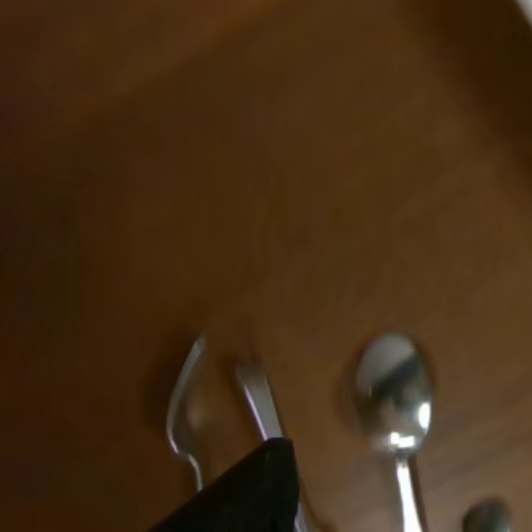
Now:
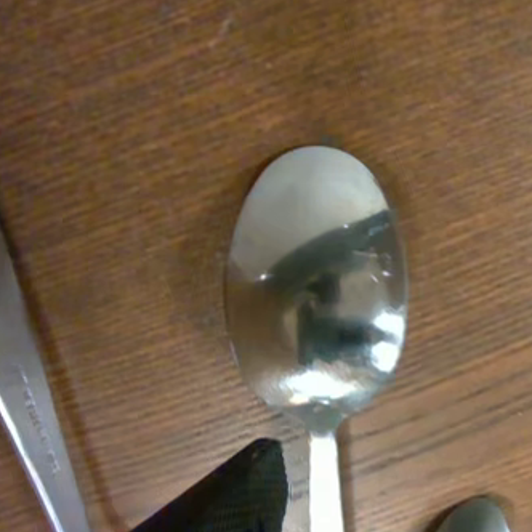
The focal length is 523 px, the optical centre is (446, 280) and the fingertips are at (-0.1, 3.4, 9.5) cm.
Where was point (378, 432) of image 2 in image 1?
[431, 465]
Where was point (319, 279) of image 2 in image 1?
[393, 391]
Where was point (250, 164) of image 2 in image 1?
[361, 345]
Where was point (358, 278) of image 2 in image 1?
[408, 389]
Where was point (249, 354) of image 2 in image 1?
[366, 428]
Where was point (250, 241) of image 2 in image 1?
[364, 377]
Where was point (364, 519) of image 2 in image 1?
[431, 516]
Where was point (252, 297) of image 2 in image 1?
[366, 401]
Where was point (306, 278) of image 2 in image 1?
[388, 390]
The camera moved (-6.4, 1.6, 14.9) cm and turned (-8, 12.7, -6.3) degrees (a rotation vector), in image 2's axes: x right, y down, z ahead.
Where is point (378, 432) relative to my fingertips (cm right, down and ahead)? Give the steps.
Same point in image 1: (431, 465)
Lens distortion: small
With the camera's turn undone = (431, 465) rotated by (8, -12.7, 6.3) degrees = (299, 382)
Shift in x = 299 - 378 = -79 px
Pixels from centre = 299 - 446 = -147 px
Depth = (focal length * move right - pixels from centre * move ahead) / shift = (523 * (-6.4) - (-147) * 14.9) / (-79) = (-3347.2 - (-2190.3)) / (-79) = -1156.9 / (-79) = 14.6 cm
Right of the camera = (x - centre x) * depth / focal length = (378 - 446) * 14.6 / 523 = -1.9 cm
Down from the camera = (y - centre y) * depth / focal length = (432 - 280) * 14.6 / 523 = 4.2 cm
Offset = (right, down, depth) - fingertips = (-1.9, 4.2, 14.6) - (-0.1, 3.4, 9.5) = (-1.8, 0.8, 5.1) cm
Is that point where the fingertips would close? no
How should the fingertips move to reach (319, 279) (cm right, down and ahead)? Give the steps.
Same point in image 1: (393, 391)
Lens distortion: small
With the camera's turn undone = (393, 391) rotated by (8, -12.7, 6.3) degrees = (265, 307)
Shift in x = 265 - 319 = -54 px
Pixels from centre = 265 - 446 = -181 px
Depth = (focal length * move right - pixels from centre * move ahead) / shift = (523 * (-6.4) - (-181) * 14.9) / (-54) = (-3347.2 - (-2696.9)) / (-54) = -650.3 / (-54) = 12.0 cm
Right of the camera = (x - centre x) * depth / focal length = (319 - 446) * 12.0 / 523 = -2.9 cm
Down from the camera = (y - centre y) * depth / focal length = (279 - 280) * 12.0 / 523 = 0.0 cm
Offset = (right, down, depth) - fingertips = (-2.9, 0.0, 12.0) - (-0.1, 3.4, 9.5) = (-2.8, -3.4, 2.5) cm
Is that point where the fingertips would close? no
